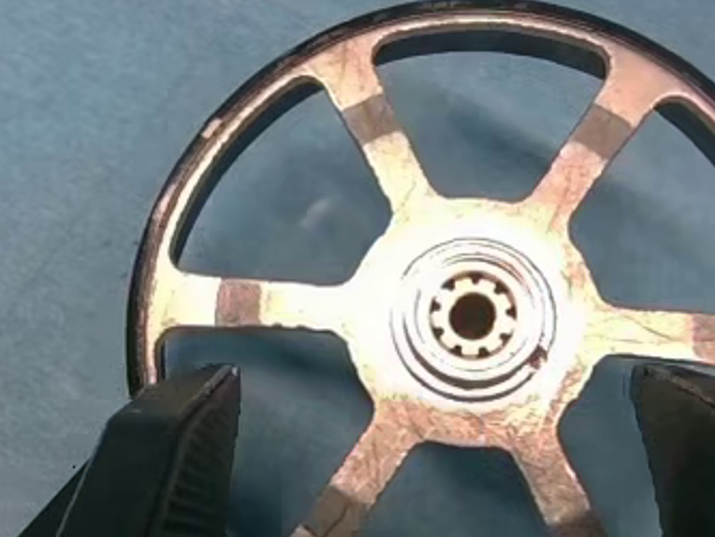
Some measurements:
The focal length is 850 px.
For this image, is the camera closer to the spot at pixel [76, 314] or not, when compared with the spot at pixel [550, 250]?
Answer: No
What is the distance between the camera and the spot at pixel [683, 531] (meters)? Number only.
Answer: 0.088
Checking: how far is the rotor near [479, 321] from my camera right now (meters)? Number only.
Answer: 0.105
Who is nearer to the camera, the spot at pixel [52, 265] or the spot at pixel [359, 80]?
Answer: spot at pixel [359, 80]
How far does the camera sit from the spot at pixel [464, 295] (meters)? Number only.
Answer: 0.105
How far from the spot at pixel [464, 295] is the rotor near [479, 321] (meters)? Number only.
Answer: 0.004
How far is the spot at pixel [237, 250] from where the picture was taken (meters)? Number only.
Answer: 0.151
